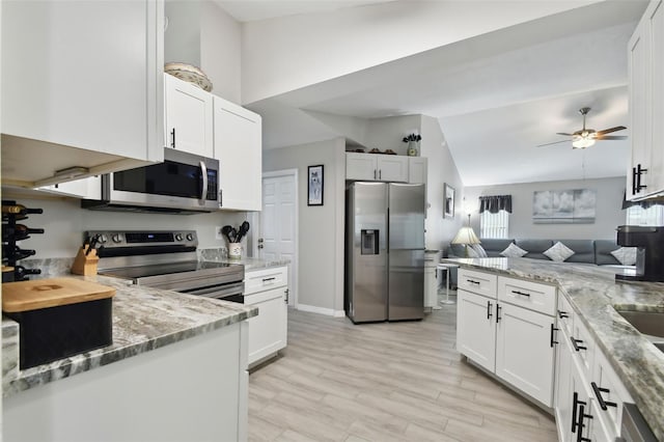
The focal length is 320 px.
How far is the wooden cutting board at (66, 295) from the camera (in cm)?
68.0
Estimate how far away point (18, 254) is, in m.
1.186
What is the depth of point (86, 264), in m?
1.824
